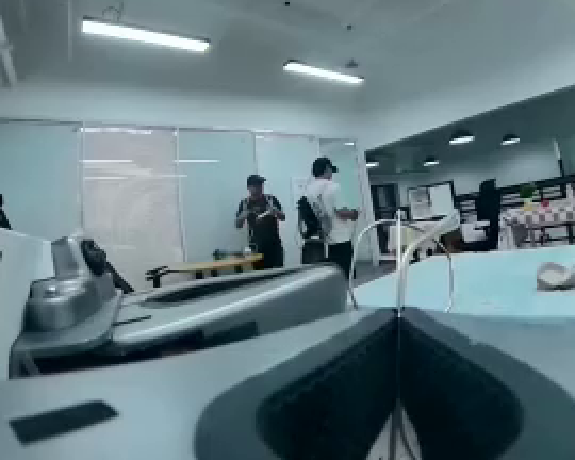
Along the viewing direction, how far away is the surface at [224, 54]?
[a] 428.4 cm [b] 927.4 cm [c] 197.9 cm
[a] 428.4 cm

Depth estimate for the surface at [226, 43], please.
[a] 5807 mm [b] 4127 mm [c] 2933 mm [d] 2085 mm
[b] 4127 mm

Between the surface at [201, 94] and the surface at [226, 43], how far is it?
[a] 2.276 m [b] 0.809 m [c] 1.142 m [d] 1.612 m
[b] 0.809 m

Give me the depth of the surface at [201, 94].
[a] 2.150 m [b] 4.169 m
[b] 4.169 m

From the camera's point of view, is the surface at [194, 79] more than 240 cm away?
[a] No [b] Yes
[b] Yes

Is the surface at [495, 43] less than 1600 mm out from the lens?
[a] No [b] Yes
[a] No

